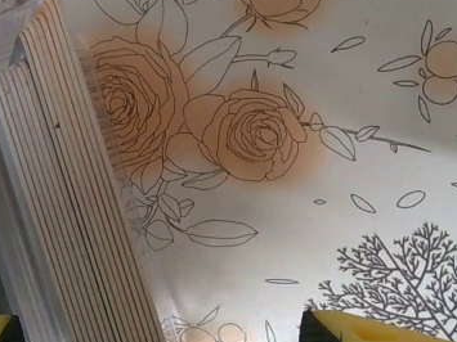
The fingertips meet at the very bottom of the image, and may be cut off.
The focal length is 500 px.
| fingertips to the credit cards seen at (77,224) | 0.027m |
